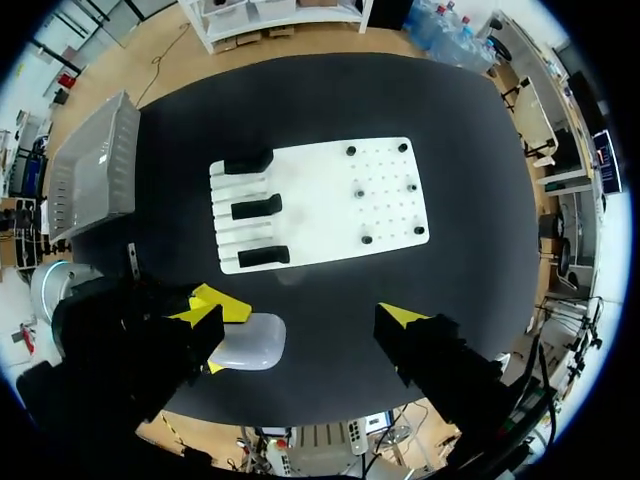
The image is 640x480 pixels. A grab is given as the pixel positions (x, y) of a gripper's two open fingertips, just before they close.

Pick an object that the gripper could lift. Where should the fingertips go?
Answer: [[264, 238], [269, 270]]

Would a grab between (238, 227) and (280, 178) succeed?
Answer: No

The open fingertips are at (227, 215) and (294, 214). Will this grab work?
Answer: Yes

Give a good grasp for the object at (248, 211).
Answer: [[257, 193], [262, 225]]

